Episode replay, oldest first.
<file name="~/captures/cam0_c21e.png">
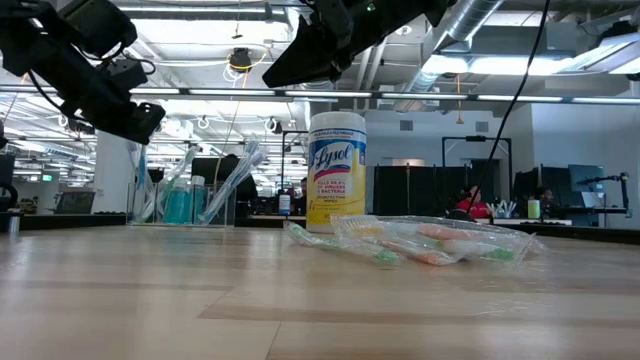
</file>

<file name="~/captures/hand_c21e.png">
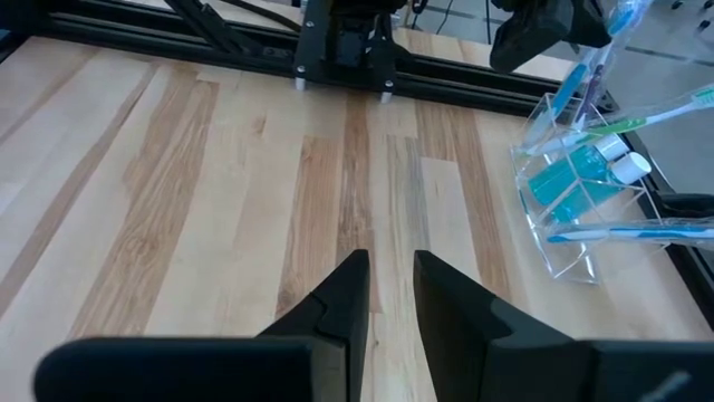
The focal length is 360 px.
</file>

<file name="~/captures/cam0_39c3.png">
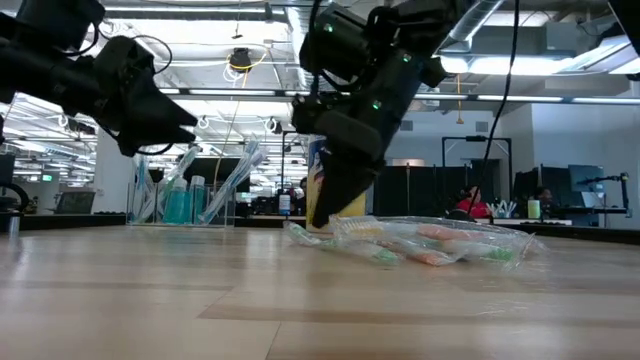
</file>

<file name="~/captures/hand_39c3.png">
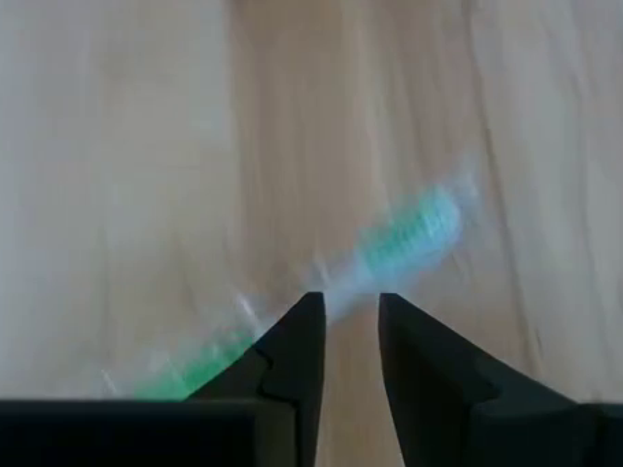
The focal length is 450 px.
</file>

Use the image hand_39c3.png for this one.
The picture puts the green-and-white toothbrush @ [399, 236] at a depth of 132 mm.
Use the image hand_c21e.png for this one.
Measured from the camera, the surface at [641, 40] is 3049 mm away.
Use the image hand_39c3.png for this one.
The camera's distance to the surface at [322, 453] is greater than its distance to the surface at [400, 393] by 39 mm.
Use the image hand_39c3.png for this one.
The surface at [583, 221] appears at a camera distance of 130 mm.
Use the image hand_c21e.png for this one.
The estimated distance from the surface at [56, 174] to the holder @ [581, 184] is 469 mm.
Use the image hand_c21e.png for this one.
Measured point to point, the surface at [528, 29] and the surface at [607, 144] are 168 mm apart.
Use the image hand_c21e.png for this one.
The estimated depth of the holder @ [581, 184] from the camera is 333 mm.
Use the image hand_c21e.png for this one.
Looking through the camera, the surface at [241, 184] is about 342 mm away.
